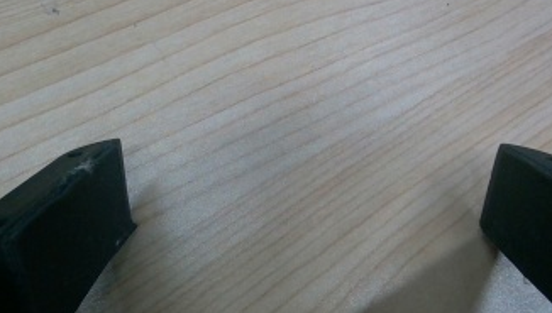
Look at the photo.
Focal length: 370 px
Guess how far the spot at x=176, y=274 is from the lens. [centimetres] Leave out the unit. 10.2
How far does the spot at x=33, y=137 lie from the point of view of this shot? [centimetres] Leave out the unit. 11.4
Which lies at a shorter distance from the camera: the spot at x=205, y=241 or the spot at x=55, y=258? spot at x=55, y=258
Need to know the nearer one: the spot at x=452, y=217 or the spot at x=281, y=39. spot at x=452, y=217
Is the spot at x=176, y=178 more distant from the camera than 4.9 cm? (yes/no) yes
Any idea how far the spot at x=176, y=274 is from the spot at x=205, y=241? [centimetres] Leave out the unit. 1.2
